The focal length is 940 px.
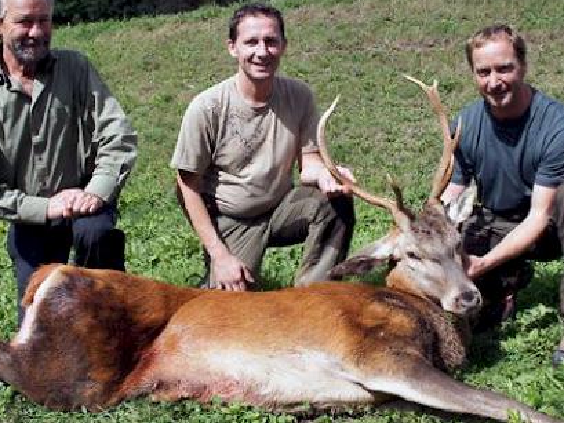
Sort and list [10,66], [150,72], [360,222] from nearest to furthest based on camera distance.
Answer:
[10,66]
[360,222]
[150,72]

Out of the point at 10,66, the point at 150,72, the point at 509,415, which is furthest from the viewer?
the point at 150,72

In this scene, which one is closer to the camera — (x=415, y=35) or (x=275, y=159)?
(x=275, y=159)

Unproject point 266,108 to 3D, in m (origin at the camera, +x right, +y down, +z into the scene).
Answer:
(-0.09, -0.64, 5.83)

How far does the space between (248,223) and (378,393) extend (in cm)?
191

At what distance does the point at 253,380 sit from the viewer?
14.4ft

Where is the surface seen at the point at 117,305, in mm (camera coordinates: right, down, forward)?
(-774, 442, 4407)

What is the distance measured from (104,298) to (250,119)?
1828mm

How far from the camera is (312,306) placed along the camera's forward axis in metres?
4.62

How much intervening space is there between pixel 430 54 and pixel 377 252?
10483 millimetres

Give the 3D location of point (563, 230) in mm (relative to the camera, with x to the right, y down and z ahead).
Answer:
(1485, 102, 4962)

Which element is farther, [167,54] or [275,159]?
[167,54]

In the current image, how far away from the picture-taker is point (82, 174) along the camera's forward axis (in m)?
5.58

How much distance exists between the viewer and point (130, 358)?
14.5 ft

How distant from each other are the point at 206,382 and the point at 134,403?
0.35 metres

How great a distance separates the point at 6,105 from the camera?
17.4ft

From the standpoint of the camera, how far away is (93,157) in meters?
5.59

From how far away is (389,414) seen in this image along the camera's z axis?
428cm

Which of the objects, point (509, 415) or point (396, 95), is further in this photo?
point (396, 95)

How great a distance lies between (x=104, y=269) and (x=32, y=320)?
75cm

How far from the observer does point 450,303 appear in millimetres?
4855

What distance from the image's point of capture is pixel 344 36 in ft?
54.9

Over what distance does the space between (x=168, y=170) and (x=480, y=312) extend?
6571 mm
